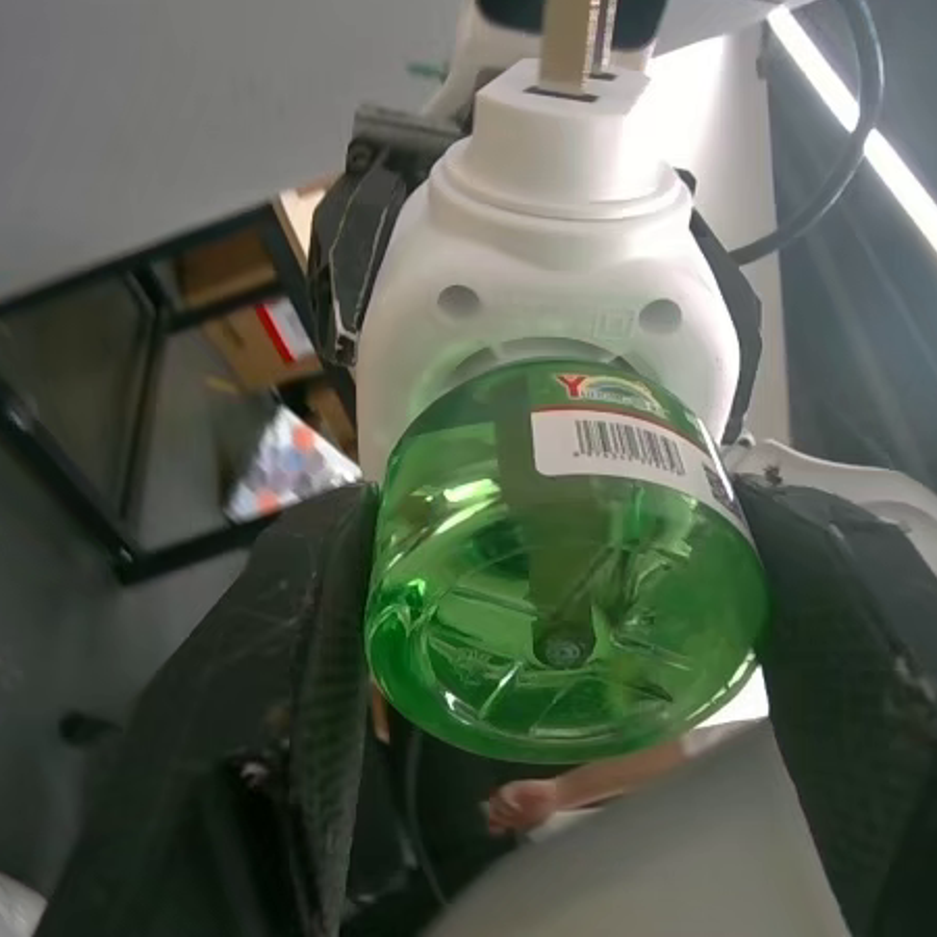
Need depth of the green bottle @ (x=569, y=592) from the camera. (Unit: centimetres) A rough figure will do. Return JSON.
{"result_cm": 8}
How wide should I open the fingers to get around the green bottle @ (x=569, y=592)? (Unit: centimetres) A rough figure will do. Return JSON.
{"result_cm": 4}
